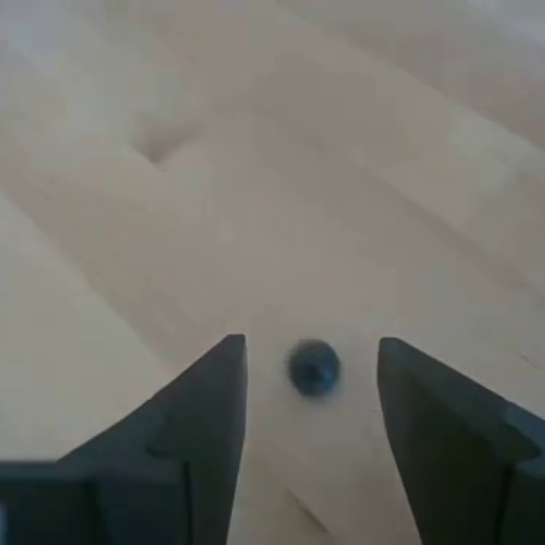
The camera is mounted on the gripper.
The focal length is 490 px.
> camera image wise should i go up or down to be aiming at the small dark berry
Direction: down.
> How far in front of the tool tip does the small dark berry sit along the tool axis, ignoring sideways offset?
3.5 cm in the pointing direction.
